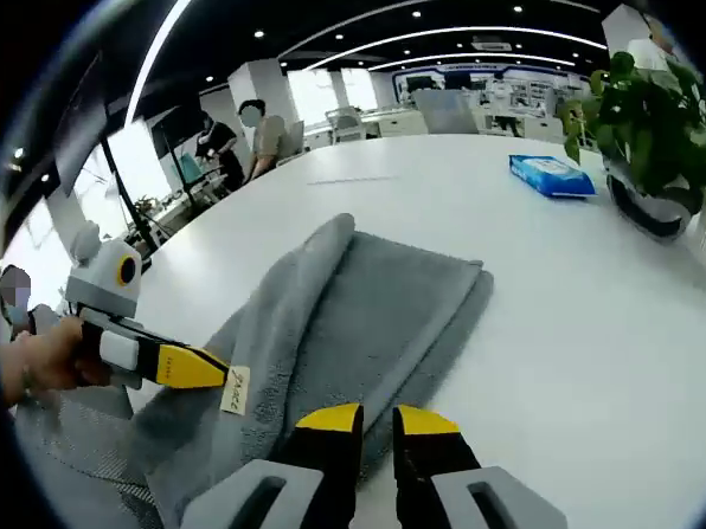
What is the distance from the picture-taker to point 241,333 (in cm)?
18.3

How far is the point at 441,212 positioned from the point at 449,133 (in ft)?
4.667

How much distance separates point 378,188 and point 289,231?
0.179 metres

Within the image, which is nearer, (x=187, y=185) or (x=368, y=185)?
(x=368, y=185)

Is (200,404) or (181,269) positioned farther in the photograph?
(181,269)

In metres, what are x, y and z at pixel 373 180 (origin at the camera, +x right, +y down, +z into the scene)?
(0.040, -0.173, 0.489)

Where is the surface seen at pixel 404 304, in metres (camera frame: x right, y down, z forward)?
(0.041, 0.032, 0.192)

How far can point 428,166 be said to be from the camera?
0.502 meters

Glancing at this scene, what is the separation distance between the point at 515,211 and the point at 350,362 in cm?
28.2

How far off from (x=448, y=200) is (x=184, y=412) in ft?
1.320

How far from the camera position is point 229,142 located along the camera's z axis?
1.919 meters

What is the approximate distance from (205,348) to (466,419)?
22.9cm

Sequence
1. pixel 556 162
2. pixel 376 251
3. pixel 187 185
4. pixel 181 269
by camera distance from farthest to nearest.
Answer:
pixel 187 185 > pixel 181 269 > pixel 556 162 > pixel 376 251

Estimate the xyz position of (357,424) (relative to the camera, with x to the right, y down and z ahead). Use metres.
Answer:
(0.001, 0.066, 0.088)

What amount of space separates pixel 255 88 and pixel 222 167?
72.56 inches

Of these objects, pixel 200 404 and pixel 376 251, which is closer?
pixel 200 404

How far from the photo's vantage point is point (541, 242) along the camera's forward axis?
0.698 ft

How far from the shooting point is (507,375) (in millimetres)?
121

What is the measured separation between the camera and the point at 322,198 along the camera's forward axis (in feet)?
1.555

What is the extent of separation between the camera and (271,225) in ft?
1.404

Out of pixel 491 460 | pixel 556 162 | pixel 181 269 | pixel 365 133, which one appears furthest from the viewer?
pixel 365 133

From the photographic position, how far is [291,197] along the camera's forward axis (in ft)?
1.781

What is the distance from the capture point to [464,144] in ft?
2.104
